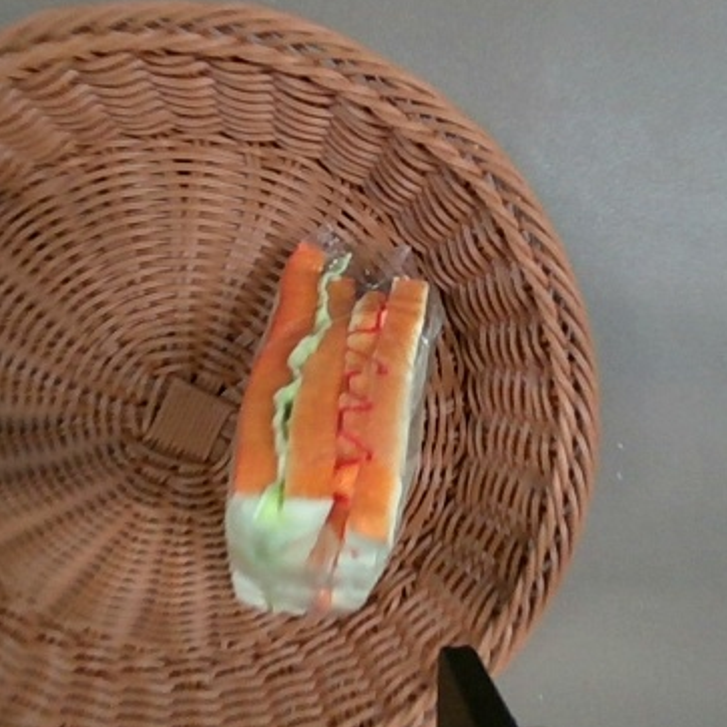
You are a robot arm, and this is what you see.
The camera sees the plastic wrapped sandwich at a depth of 21.9 centimetres.
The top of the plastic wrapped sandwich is 11.4 centimetres above the table.
